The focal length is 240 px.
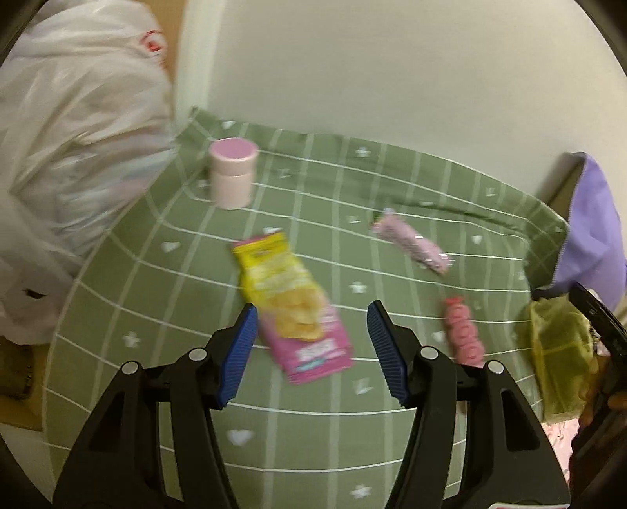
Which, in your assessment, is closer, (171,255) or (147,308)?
(147,308)

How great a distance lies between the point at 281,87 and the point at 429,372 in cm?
31.0

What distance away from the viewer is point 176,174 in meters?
0.21

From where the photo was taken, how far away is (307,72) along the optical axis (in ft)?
0.75

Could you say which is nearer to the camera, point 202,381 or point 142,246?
point 202,381

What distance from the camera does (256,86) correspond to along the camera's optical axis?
0.799 feet

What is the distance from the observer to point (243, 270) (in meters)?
0.20

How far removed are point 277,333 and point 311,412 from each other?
0.07 meters

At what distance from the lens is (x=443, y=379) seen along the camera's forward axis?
61 mm

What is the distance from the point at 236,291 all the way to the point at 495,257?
1.148ft

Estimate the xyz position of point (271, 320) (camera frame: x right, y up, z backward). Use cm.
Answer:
(-3.1, -5.4, -18.1)

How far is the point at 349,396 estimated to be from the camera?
0.17 metres

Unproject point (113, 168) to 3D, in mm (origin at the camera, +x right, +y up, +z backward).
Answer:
(-147, 61, -126)

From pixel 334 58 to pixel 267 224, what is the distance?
0.21 m

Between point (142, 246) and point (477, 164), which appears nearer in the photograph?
point (142, 246)

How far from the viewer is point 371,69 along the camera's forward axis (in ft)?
0.71

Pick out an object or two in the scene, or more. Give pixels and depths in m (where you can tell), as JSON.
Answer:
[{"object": "pale pink wrapper", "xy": [412, 245], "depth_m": 0.285}, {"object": "darker pink wrapper", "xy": [463, 333], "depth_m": 0.217}, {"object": "green checked cloth", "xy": [337, 427], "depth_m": 0.149}, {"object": "white plastic bag", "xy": [71, 157]}, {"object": "pink lidded cup", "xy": [232, 172], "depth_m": 0.221}]

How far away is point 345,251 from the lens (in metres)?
0.26
